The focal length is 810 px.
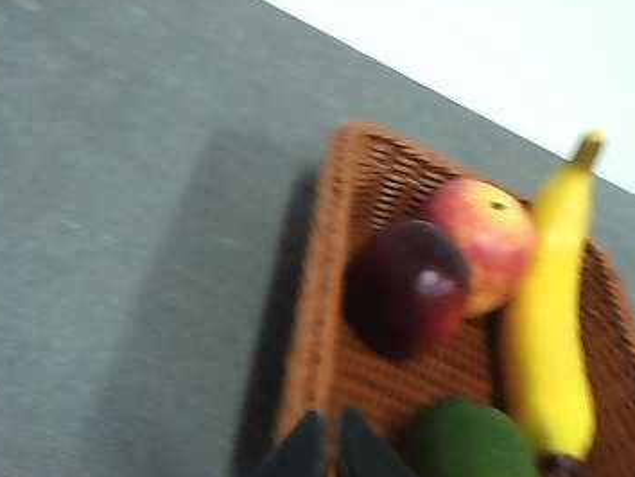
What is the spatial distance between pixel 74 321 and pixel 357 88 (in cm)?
39.9

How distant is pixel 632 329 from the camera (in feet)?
1.476

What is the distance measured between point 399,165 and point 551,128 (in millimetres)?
351

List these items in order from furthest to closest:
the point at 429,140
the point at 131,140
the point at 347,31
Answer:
the point at 347,31
the point at 429,140
the point at 131,140

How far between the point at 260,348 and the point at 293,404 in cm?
10.1

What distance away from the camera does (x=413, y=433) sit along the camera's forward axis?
33.5cm

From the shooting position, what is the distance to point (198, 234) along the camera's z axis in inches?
16.99

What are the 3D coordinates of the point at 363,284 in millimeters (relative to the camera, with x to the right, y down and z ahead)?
(22, 22, 396)

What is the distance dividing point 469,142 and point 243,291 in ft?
1.190

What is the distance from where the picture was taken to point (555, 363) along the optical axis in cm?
41.1

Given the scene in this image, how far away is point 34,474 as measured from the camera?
28.8 centimetres

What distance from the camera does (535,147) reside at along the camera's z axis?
2.573 feet

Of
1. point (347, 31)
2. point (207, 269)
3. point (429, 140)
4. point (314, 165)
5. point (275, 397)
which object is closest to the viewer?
point (275, 397)

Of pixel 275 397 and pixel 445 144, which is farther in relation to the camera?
pixel 445 144

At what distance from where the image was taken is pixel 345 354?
397 millimetres

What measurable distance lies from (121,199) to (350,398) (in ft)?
0.517

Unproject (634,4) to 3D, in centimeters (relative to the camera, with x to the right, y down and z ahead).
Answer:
(27.6, -20.5, 70.9)

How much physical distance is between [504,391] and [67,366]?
0.221 m

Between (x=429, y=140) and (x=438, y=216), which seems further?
(x=429, y=140)

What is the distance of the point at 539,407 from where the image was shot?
1.275 ft

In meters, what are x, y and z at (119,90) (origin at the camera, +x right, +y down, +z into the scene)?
(-0.121, -0.091, 0.502)

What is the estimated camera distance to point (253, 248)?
0.445m

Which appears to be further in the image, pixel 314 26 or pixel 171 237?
pixel 314 26
